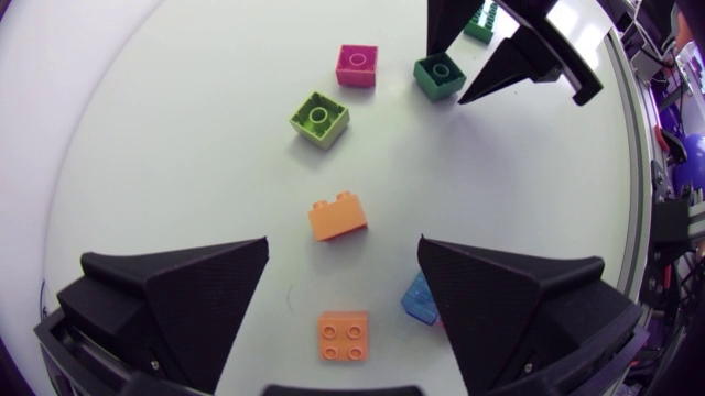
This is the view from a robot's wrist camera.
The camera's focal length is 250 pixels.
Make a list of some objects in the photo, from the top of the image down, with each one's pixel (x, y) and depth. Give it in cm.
- lime green toy brick: [480, 26], 18.8 cm
- pink toy brick: [356, 65], 18.5 cm
- lime green toy brick: [437, 75], 17.5 cm
- lime green toy brick: [321, 120], 17.3 cm
- orange toy brick: [345, 215], 14.4 cm
- blue toy brick: [418, 301], 13.0 cm
- orange toy brick: [342, 336], 13.4 cm

